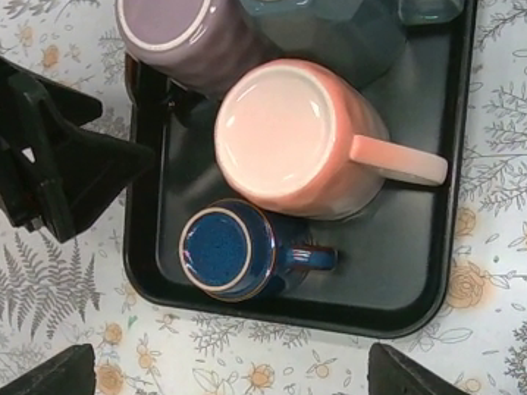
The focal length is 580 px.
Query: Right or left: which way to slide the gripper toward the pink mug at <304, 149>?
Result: Right.
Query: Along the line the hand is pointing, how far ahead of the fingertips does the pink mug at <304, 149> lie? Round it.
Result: 17 cm.
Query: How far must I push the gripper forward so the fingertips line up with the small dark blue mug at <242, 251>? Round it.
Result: 15 cm.
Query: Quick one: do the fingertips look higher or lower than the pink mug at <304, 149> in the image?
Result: Lower.
